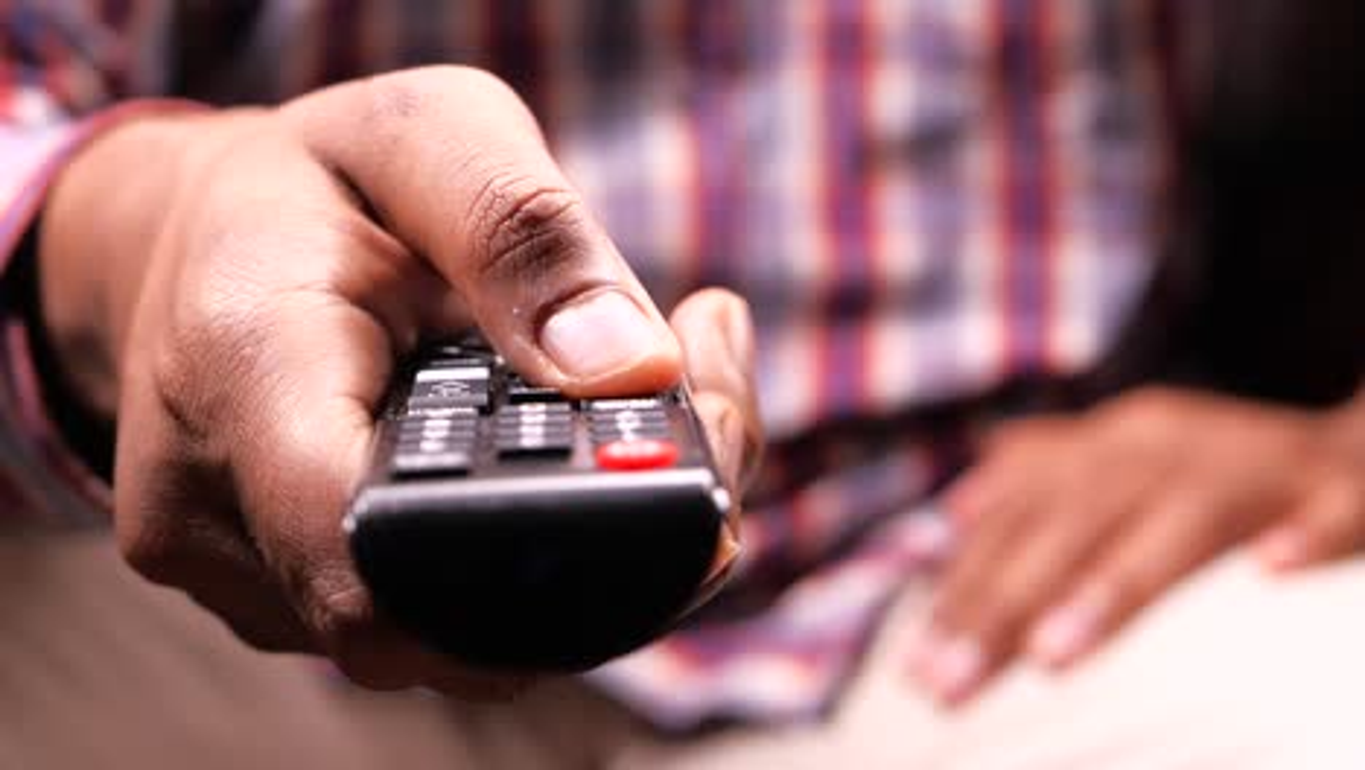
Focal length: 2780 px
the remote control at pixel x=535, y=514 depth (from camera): 34.6 cm
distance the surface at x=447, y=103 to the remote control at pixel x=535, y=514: 10.1 cm
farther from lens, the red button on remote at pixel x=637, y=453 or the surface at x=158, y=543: the surface at x=158, y=543
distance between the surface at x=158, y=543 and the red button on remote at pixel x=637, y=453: 11.1 cm
